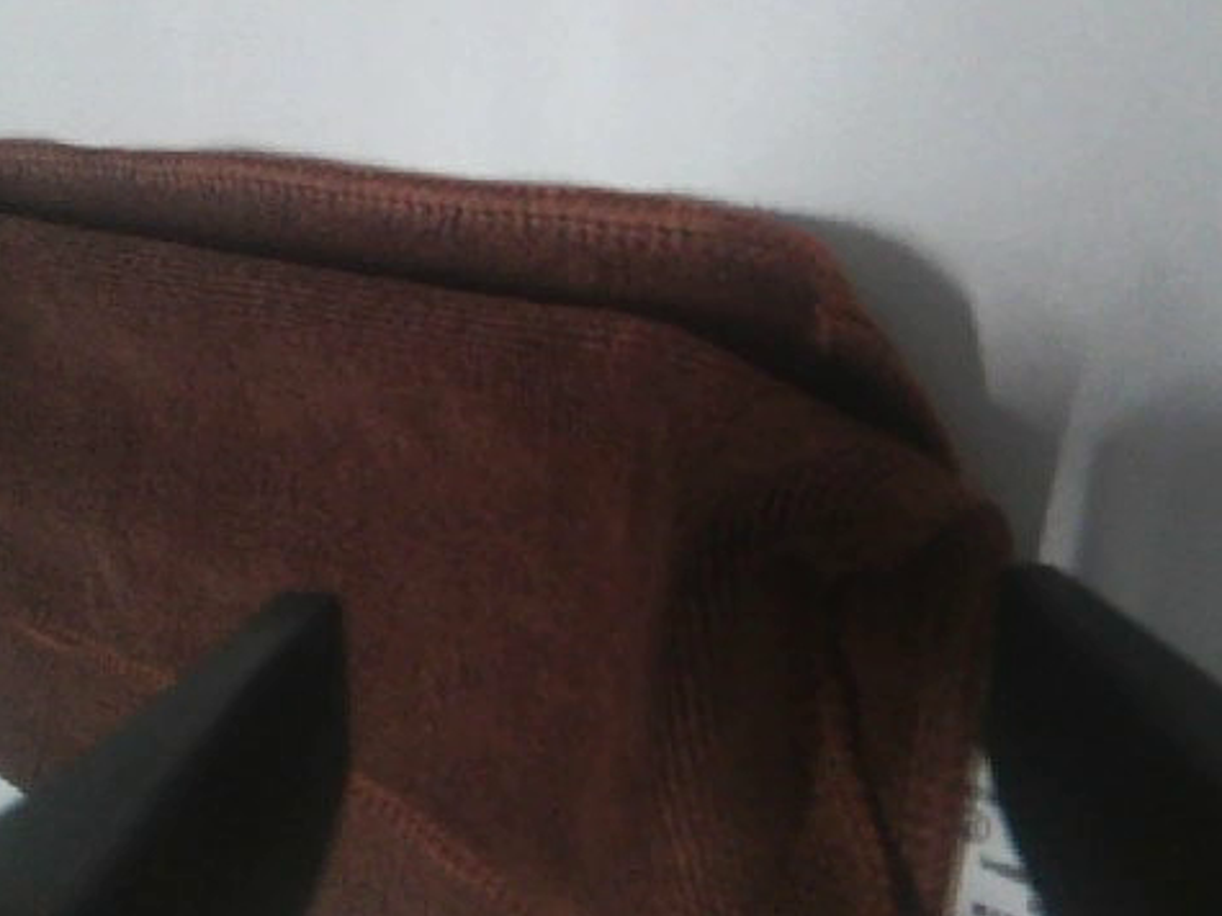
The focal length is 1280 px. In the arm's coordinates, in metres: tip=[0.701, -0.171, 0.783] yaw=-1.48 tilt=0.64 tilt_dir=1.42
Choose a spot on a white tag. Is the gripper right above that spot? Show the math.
White tag: at (999, 901)
Going straight down, the gripper lands at: (726, 626)
Offset right in the picture: about 0.022 m
Offset up in the picture: about -0.036 m
Picture right, in the arm's axes = (cos(yaw), sin(yaw)) = (cos(-1.48), sin(-1.48)) = (0.091, -0.996)
Picture up, in the arm's axes = (-sin(yaw), cos(yaw)) = (0.996, 0.091)
Move = offset right * picture right + offset up * picture up = 0.022 * (0.091, -0.996) + (-0.036) * (0.996, 0.091) = (-0.034, -0.025) m
Target = tip + move = (0.701, -0.171) + (-0.034, -0.025) = (0.667, -0.196) m
Length of the move = sqrt((-0.034)^2 + (-0.025)^2) = 0.042 m
Lined up (within 0.02 m)? 0.042 >= 0.02, so no
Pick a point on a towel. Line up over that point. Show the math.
Towel: at (474, 515)
Going straight down, the gripper lands at: (726, 626)
Offset right in the picture: about -0.046 m
Offset up in the picture: about -0.003 m
Picture right, in the arm's axes = (cos(yaw), sin(yaw)) = (cos(-1.48), sin(-1.48)) = (0.091, -0.996)
Picture up, in the arm's axes = (-sin(yaw), cos(yaw)) = (0.996, 0.091)
Move = offset right * picture right + offset up * picture up = -0.046 * (0.091, -0.996) + (-0.003) * (0.996, 0.091) = (-0.007, 0.046) m
Target = tip + move = (0.701, -0.171) + (-0.007, 0.046) = (0.694, -0.125) m
Length of the move = sqrt((-0.007)^2 + 0.046^2) = 0.047 m
Lined up already (within 0.02 m)? 0.047 >= 0.02, so no
